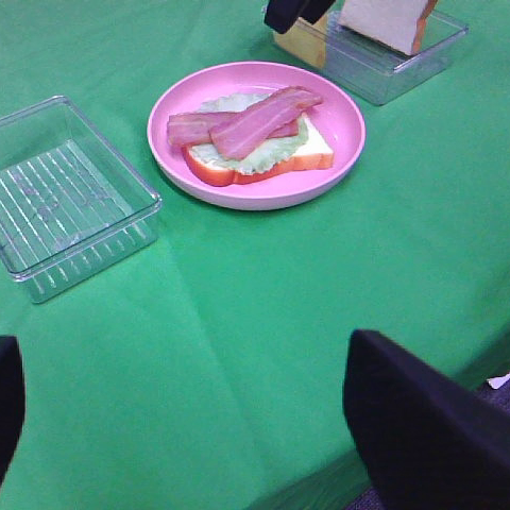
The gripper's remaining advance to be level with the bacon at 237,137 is 39 cm.
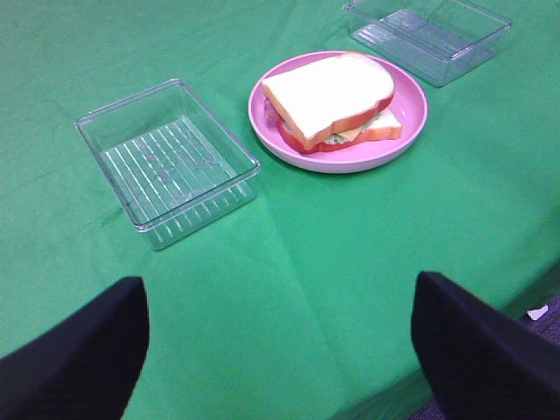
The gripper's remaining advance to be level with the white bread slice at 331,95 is 39 cm.
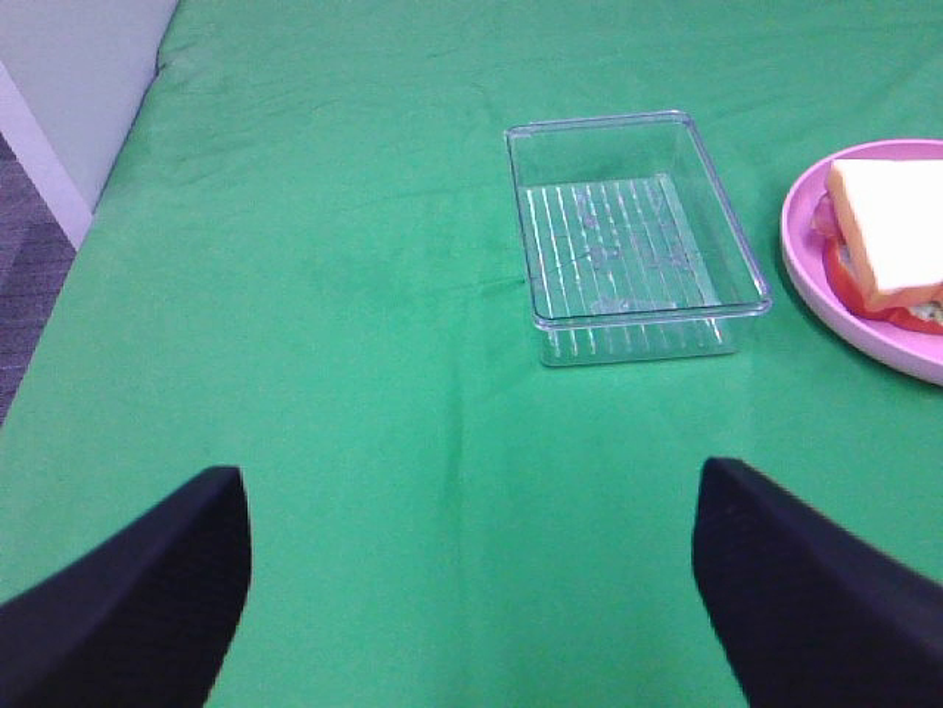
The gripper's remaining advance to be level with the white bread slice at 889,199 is 34 cm.
